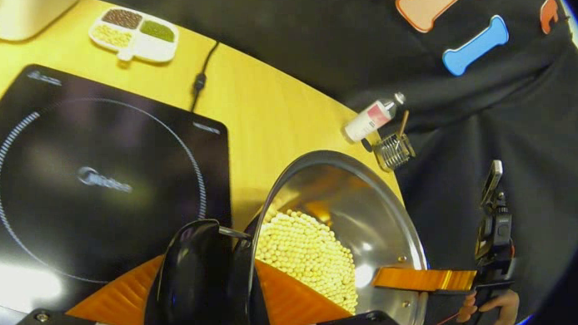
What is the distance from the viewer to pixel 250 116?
44.9cm

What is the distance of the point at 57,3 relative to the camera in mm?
219

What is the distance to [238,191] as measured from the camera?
1.126 feet

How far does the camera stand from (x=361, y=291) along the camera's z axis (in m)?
0.267

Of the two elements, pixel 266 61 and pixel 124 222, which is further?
pixel 266 61

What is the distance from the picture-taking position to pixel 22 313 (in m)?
0.082

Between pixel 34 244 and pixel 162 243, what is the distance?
107mm

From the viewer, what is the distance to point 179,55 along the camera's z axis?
41.0 cm

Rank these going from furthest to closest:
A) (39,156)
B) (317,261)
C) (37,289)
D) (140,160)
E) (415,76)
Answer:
(415,76)
(317,261)
(140,160)
(39,156)
(37,289)

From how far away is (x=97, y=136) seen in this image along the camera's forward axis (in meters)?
0.194

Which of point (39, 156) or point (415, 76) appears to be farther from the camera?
point (415, 76)

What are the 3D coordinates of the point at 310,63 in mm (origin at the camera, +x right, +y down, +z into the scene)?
(65, -273, 622)

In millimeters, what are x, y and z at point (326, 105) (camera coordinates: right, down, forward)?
(106, -169, 708)

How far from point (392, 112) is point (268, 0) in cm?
40.9

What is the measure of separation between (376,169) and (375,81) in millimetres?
280

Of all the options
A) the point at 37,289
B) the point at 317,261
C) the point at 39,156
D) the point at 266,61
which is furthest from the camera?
the point at 266,61

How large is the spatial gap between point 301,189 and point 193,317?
159mm

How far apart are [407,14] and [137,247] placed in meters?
0.698

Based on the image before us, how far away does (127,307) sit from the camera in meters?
0.074

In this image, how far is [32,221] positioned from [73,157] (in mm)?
75

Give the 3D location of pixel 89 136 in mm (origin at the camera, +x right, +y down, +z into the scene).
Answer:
(-176, -25, 188)

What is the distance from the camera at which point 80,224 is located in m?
0.152

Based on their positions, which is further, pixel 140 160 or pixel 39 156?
pixel 140 160
